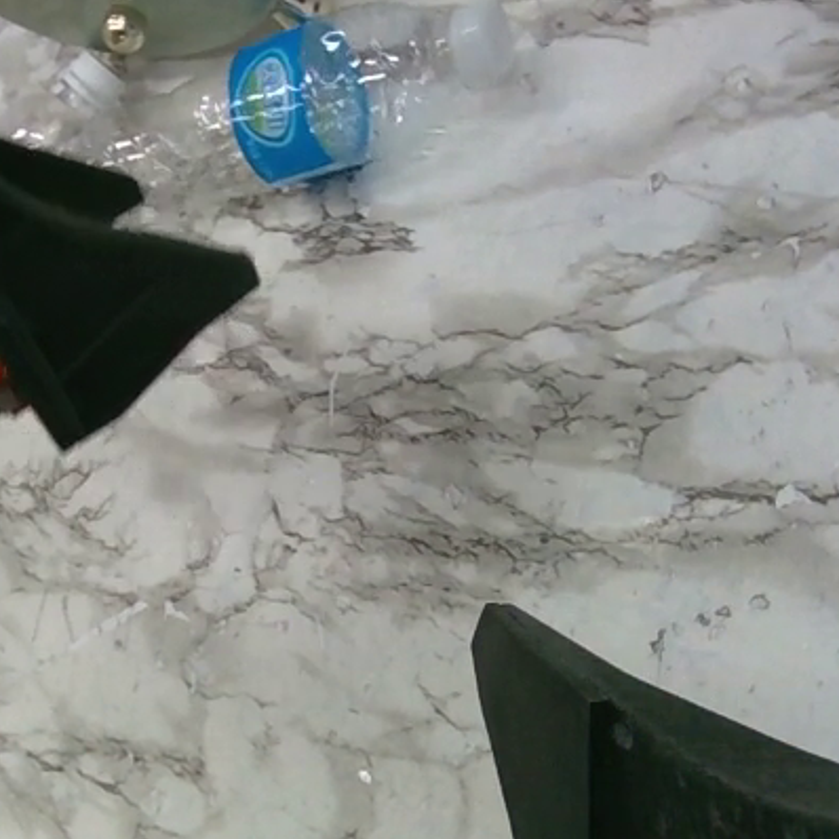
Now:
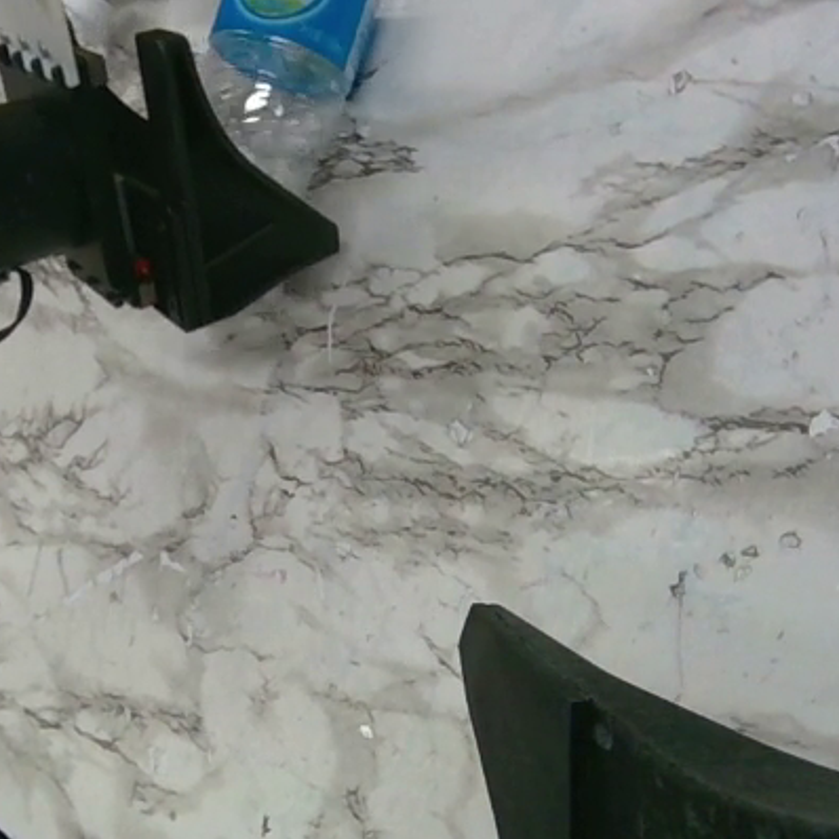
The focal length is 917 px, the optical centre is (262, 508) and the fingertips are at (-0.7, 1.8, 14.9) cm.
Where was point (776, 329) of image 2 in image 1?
[746, 409]
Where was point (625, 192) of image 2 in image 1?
[607, 279]
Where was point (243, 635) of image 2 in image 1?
[245, 683]
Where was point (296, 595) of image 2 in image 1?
[297, 645]
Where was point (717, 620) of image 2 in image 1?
[695, 674]
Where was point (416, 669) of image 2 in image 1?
[412, 717]
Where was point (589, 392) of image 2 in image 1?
[575, 461]
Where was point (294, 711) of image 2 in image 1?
[294, 756]
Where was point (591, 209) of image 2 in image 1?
[577, 293]
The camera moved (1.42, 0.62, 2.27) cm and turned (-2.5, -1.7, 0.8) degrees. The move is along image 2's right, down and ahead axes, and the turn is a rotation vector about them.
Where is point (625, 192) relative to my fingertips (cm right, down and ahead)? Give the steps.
Match in image 1: (607, 279)
Lens distortion: small
Without the rotation = (607, 279) rotated by (2.5, 1.7, -0.8) degrees = (639, 228)
Shift in y = 228 - 192 = 36 px
Pixels from centre = 228 - 508 = -280 px
Depth = (focal length * move down - pixels from centre * move ahead) / shift = (917 * 0.62 - (-280) * 2.27) / 36 = (568.54 - (-635.6)) / 36 = 1204.14 / 36 = 33.4 cm
Right of the camera: about 13.3 cm
Down from the camera: about -11.6 cm
From the fingertips = (right, down, depth) - fingertips = (13.3, -11.6, 33.4) - (-0.7, 1.8, 14.9) = (14.0, -13.4, 18.5) cm
Between the fingers? no
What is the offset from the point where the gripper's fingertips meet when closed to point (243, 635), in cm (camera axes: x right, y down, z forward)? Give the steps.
Match in image 1: (245, 683)
Lens distortion: small
Without the rotation = (245, 683) rotated by (2.5, 1.7, -0.8) degrees = (274, 642)
Shift in x = 274 - 243 = 31 px
Pixels from centre = 274 - 262 = 12 px
Depth = (focal length * move right - pixels from centre * move ahead) / shift = (917 * 1.42 - 12 * 2.27) / 31 = (1302.14 - 27.24) / 31 = 1274.9 / 31 = 41.1 cm
Right of the camera = (x - centre x) * depth / focal length = (243 - 262) * 41.1 / 917 = -0.9 cm
Down from the camera = (y - centre y) * depth / focal length = (635 - 508) * 41.1 / 917 = 5.7 cm
From the fingertips = (right, down, depth) - fingertips = (-0.9, 5.7, 41.1) - (-0.7, 1.8, 14.9) = (-0.2, 3.9, 26.2) cm
Between the fingers? no
